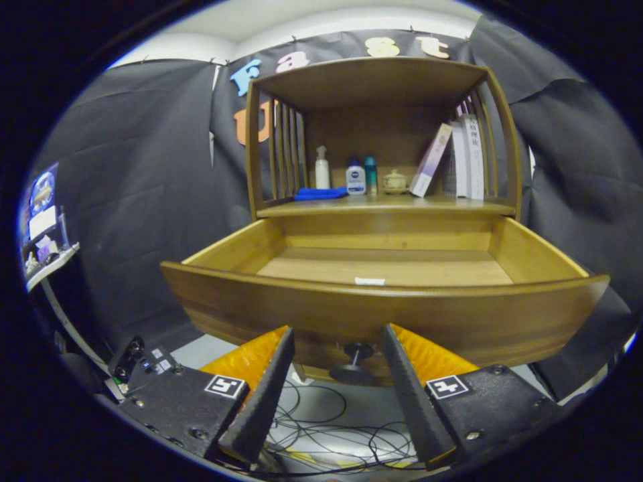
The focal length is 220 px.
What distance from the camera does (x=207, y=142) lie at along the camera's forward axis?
38.91 inches

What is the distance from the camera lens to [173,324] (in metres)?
0.897

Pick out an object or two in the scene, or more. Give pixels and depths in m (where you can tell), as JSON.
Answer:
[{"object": "white pump bottle", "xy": [322, 169], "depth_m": 0.667}, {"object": "small pale lidded jar", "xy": [394, 181], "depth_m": 0.586}, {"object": "booth wall", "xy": [136, 167]}, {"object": "wooden cabinet", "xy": [378, 87], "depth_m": 0.419}, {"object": "small white label", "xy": [370, 281]}, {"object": "drawer", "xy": [378, 314], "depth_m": 0.142}]

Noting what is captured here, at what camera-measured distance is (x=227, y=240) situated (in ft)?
1.141

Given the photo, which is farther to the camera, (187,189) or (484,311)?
(187,189)

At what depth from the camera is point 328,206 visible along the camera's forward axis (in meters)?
0.417

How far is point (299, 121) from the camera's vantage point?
636 mm

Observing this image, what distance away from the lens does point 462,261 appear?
0.355 metres

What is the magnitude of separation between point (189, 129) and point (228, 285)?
1207 mm

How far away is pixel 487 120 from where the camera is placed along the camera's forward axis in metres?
0.310

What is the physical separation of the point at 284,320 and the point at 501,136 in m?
1.148

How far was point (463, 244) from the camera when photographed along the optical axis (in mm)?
395

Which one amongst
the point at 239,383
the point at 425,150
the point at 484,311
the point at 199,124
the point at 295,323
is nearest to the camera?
the point at 239,383

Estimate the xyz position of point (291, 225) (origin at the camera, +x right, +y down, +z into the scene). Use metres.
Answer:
(-0.074, -0.042, 0.520)

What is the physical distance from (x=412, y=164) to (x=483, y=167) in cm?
25.9

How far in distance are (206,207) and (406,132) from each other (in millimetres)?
1034

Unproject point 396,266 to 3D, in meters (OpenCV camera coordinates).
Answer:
(0.139, 0.055, 0.380)

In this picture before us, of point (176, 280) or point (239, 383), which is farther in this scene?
point (176, 280)
